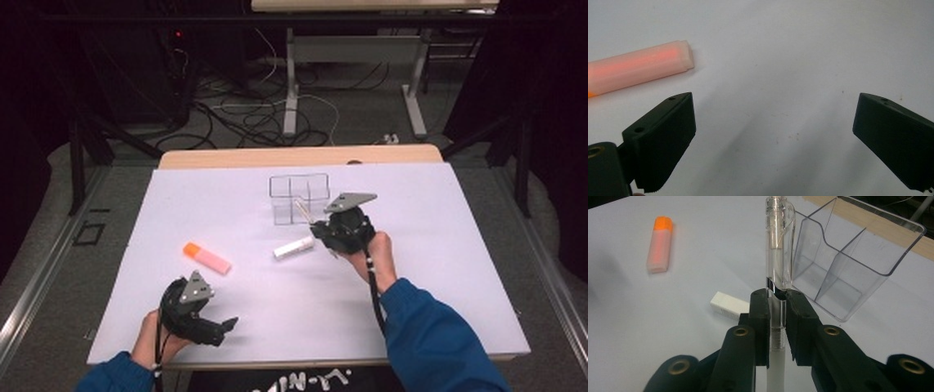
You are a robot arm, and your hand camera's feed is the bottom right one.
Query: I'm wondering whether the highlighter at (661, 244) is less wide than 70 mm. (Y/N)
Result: Y
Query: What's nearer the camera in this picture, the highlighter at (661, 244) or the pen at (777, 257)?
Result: The pen
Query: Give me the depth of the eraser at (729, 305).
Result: 198 mm
